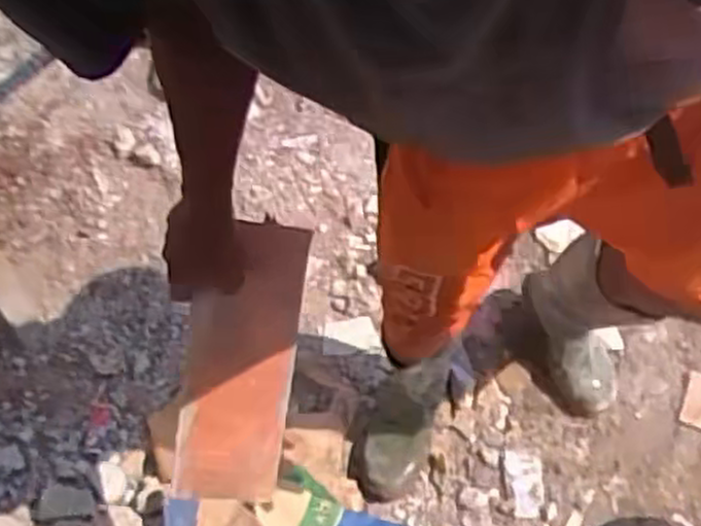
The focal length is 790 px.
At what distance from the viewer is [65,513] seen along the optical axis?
124.8 cm

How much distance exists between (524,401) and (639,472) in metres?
0.212

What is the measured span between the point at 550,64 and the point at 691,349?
3.795 ft

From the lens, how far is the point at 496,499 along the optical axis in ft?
4.191

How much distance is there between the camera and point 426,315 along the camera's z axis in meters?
0.839

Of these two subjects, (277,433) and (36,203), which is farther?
(36,203)

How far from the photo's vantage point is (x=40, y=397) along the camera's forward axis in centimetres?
134.4

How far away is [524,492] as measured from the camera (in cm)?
127.7

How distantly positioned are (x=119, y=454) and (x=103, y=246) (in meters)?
0.380

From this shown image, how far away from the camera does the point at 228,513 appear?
3.917 feet

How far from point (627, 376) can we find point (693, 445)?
0.488ft

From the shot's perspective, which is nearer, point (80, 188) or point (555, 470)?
point (555, 470)

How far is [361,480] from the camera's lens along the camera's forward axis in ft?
4.217

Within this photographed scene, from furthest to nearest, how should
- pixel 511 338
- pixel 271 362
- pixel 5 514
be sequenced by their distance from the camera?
pixel 511 338 > pixel 5 514 > pixel 271 362

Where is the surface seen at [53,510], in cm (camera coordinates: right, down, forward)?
(-46.5, 38.6, 124.4)

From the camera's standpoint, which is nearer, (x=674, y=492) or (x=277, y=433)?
(x=277, y=433)

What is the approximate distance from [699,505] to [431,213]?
33.11 inches

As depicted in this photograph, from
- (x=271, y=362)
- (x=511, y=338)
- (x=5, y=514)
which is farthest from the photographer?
(x=511, y=338)

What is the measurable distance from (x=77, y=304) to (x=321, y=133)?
55.6 cm

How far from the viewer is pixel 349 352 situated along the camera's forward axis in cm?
138.3

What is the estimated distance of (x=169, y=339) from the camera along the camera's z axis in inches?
54.70

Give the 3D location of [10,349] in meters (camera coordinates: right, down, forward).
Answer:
(-0.587, 0.149, 1.371)

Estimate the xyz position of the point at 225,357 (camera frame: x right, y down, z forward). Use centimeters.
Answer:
(-12.8, 9.7, 81.4)
